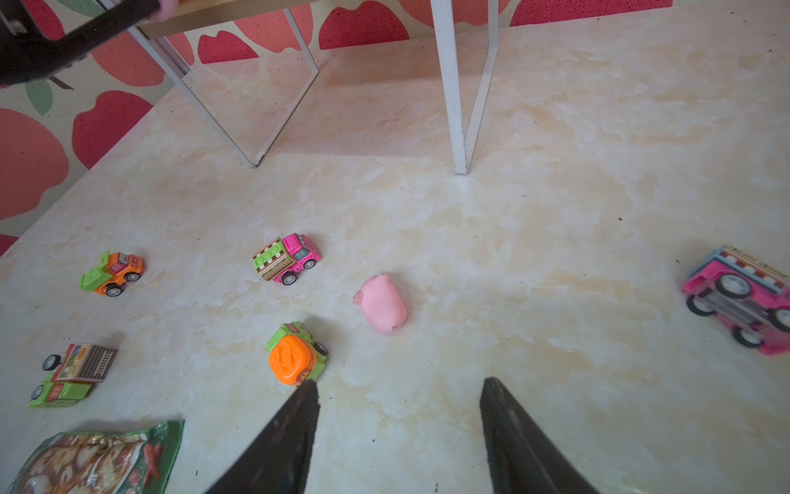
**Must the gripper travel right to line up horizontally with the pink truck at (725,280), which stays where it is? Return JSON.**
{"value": true}

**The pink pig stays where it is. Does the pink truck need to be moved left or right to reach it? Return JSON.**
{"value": "left"}

